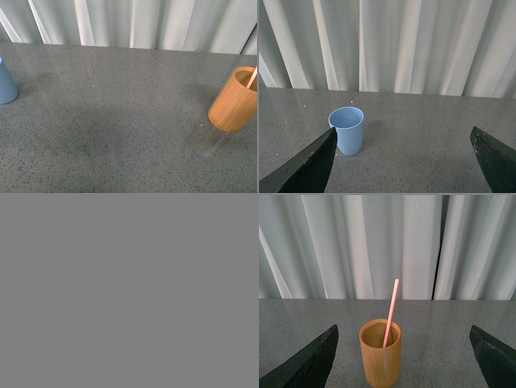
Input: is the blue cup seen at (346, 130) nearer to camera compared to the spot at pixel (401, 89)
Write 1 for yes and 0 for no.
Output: 1
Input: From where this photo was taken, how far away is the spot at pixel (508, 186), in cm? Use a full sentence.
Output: The spot at pixel (508, 186) appears at a camera distance of 7.3 centimetres.
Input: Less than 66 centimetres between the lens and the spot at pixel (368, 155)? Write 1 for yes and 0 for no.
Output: 1
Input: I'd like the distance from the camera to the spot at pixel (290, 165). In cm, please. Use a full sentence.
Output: Along the camera's viewing axis, the spot at pixel (290, 165) is 6.6 centimetres out.
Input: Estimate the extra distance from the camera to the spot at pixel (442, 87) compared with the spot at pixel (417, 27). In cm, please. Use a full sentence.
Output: The depth offset of the spot at pixel (442, 87) relative to the spot at pixel (417, 27) is 16.2 centimetres.
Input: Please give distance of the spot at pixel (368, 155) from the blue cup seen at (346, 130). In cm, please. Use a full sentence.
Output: The blue cup seen at (346, 130) lies at a distance from the spot at pixel (368, 155) of about 11.1 centimetres.
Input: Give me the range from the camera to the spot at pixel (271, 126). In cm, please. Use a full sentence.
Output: Along the camera's viewing axis, the spot at pixel (271, 126) is 48.9 centimetres out.
